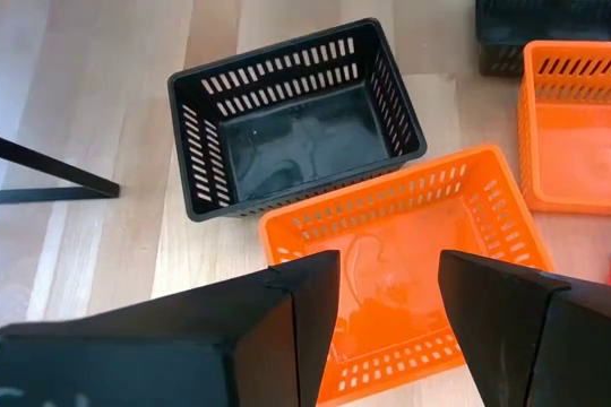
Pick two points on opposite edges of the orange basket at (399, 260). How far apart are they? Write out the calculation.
True size ≈ 11.7 cm
Edge pixels: (381, 177), (445, 370)
Size in pixels = √((445 - 381)² + (370 - 177)²) = 203 px
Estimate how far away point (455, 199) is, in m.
0.282
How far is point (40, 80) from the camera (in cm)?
33.8
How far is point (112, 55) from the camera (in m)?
0.340
